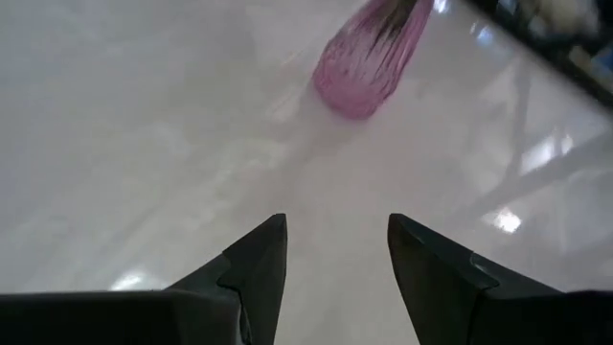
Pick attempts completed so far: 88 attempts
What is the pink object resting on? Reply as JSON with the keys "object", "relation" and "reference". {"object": "pink object", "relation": "on", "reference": "shiny pale surface"}
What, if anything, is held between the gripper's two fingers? The gripper is not holding anything; the space between its fingers is empty.
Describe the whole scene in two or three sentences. Two black gripper fingers reach in from the bottom of the view over a shiny, pale surface with bright reflections. A pink, glossy object with a rounded end lies near the top, and part of a dark object with lighter things in it is in the top right corner. The picture is somewhat blurry.
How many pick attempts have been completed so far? So far, 88 attempts have been completed.
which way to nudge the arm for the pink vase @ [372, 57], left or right right
